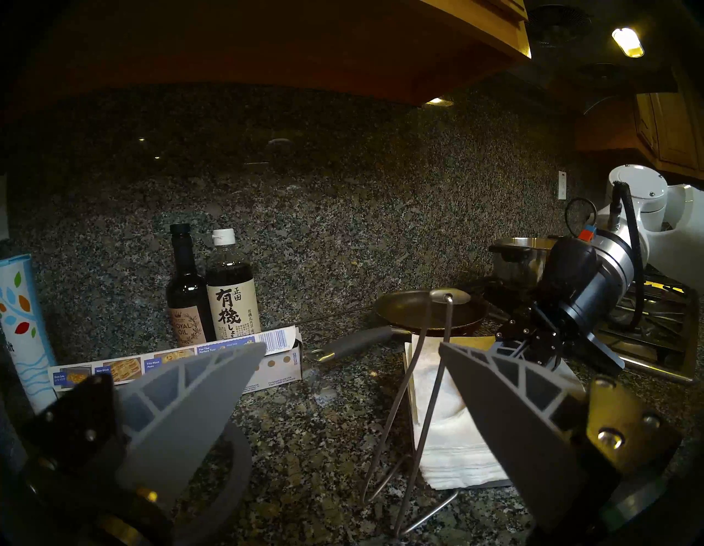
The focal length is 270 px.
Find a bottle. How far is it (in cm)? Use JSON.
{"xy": [228, 270], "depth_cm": 36.6}
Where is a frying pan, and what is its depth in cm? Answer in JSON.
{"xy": [402, 310], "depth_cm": 53.3}
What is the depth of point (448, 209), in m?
0.682
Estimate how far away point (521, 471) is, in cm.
6.1
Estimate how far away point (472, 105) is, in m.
0.662
